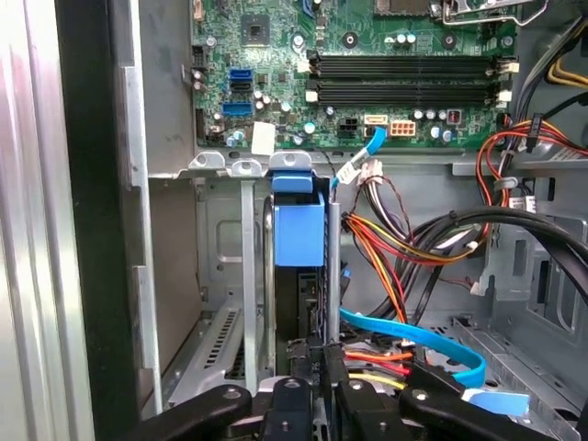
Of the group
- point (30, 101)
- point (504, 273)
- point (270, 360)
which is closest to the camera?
point (270, 360)

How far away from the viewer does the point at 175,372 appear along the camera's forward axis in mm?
215

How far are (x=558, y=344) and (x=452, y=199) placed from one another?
0.127 m

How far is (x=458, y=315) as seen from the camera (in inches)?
12.59

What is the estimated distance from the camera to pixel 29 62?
29.4 centimetres

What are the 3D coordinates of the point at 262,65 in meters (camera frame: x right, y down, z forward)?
(-0.024, -0.122, 0.277)

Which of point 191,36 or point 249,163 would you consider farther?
point 191,36

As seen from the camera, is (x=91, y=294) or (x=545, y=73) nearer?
(x=91, y=294)

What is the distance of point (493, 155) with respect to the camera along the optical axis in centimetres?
28.5

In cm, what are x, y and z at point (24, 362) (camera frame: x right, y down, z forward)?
(-24.9, 12.7, 33.2)

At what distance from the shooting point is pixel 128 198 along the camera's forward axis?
0.139 meters

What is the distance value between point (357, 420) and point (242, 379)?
0.128m

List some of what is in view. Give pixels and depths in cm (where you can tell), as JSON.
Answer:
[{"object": "disk", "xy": [296, 304], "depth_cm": 16.2}, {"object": "blue flat data cable", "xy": [413, 335]}]

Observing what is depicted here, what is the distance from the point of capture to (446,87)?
273mm

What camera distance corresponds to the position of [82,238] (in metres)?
0.137

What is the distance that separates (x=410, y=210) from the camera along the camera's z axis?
0.996ft

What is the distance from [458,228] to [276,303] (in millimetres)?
180

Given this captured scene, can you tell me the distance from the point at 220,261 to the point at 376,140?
0.164 metres
